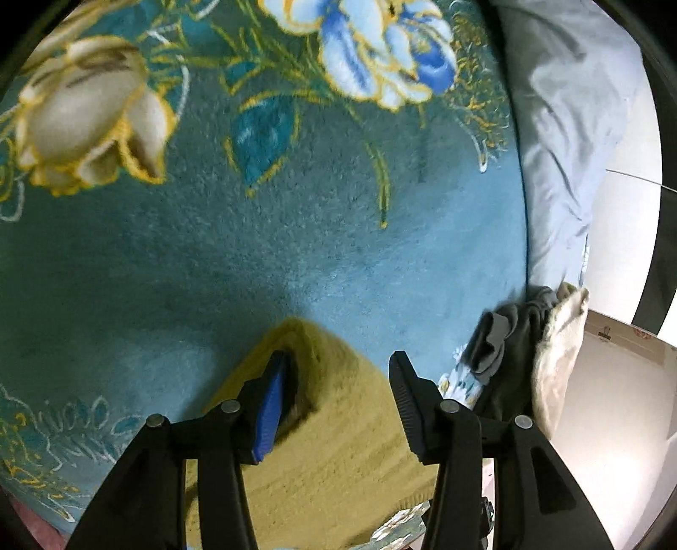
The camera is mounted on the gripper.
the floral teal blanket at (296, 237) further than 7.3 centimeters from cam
Yes.
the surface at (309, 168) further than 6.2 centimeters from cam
Yes.
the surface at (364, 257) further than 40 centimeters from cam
No.
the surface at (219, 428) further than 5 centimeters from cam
Yes.
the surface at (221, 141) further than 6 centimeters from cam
Yes.
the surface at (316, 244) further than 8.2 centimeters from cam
Yes.
